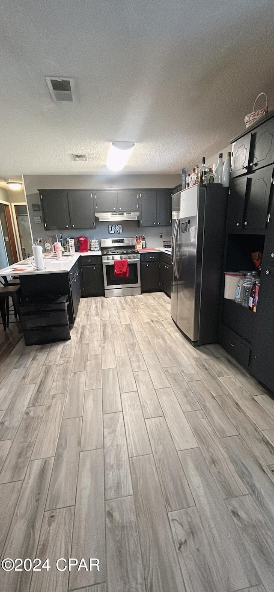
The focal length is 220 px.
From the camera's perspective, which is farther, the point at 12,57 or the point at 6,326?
the point at 6,326

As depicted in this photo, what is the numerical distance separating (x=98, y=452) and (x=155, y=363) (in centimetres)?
104

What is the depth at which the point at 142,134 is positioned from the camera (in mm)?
2750

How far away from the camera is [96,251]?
483cm

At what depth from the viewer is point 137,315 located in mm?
3635

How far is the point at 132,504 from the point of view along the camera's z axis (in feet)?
3.73

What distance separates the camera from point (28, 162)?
3.79 m

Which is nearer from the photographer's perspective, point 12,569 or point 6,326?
point 12,569

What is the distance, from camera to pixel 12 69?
1.61 metres

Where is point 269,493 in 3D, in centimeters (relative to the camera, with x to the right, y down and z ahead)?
(69, 103, 117)

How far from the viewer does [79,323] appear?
134 inches

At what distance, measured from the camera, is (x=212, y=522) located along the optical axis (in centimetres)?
105

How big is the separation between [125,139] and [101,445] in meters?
3.35

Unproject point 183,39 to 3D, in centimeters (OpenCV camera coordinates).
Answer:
(29, -161, 140)

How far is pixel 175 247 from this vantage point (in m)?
2.93

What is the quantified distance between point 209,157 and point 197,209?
2.32m

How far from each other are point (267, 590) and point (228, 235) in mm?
2294

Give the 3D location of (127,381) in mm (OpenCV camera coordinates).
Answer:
(-89, 787, 2062)

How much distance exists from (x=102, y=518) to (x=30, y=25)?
2.67 metres

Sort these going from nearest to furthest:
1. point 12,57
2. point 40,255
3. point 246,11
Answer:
point 246,11
point 12,57
point 40,255

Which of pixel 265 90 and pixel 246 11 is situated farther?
pixel 265 90

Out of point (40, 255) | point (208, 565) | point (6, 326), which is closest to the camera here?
point (208, 565)

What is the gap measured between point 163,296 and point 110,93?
336 centimetres
